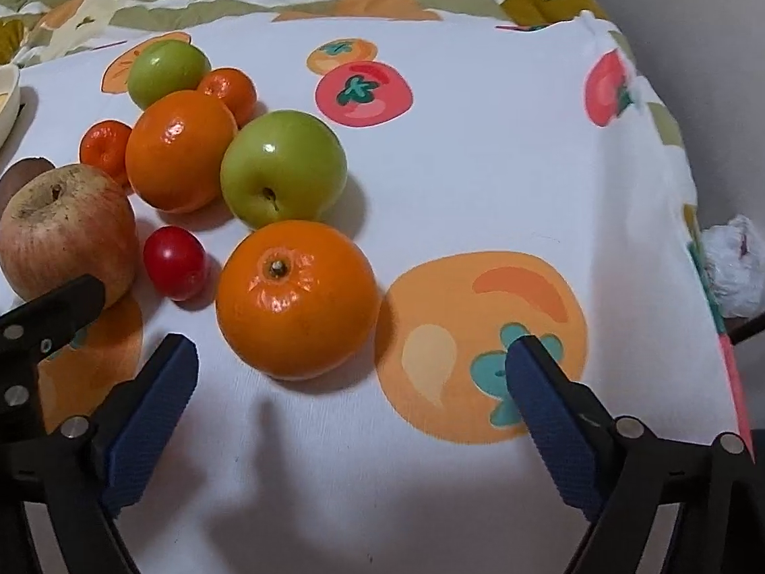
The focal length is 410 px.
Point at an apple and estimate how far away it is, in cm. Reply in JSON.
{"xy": [285, 166], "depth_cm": 15.7}
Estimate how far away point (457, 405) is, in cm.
14.3
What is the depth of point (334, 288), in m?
0.131
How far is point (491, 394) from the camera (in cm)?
14.3
